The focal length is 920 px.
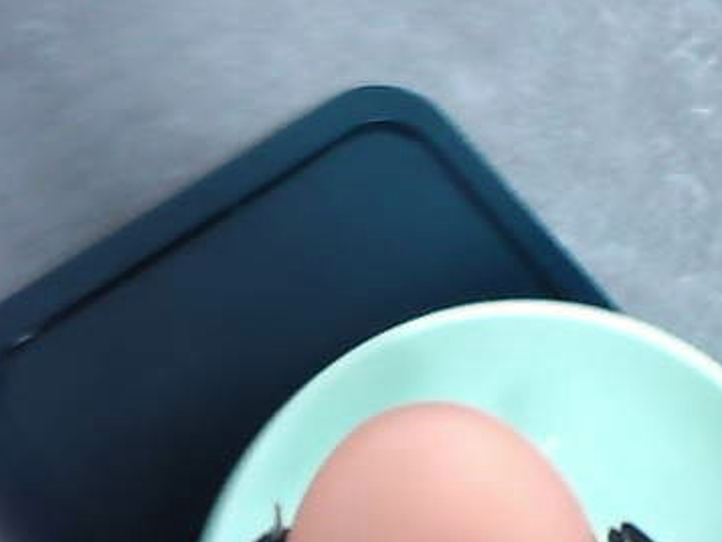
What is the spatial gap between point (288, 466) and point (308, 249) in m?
0.092

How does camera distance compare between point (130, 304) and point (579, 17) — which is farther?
point (579, 17)

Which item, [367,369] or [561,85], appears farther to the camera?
[561,85]

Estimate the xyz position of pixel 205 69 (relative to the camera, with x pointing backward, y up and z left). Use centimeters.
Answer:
(-30.9, 6.4, 4.9)

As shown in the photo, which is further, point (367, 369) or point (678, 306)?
point (678, 306)

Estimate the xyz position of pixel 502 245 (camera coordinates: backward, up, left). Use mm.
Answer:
(-279, 8, -43)

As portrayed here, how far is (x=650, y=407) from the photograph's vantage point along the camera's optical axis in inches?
8.44

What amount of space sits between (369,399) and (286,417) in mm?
20

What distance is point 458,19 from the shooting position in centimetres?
31.7

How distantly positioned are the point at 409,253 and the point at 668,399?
9.6cm

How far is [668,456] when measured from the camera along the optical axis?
0.218 meters

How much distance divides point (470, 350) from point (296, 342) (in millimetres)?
69

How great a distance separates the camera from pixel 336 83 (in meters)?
0.307

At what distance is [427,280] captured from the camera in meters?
0.275

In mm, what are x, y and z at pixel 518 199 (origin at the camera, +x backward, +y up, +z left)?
(-282, 22, -49)

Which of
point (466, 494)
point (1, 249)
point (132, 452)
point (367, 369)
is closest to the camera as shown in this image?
point (466, 494)

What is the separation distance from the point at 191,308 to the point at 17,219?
2.36 inches

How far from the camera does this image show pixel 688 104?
0.996ft

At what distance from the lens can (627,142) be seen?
0.977 feet

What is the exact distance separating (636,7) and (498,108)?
0.066 metres

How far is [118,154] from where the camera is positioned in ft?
0.972

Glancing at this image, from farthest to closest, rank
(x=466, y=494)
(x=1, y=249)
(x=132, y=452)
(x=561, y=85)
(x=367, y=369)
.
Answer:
(x=561, y=85)
(x=1, y=249)
(x=132, y=452)
(x=367, y=369)
(x=466, y=494)

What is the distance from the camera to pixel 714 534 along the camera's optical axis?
21.3 centimetres
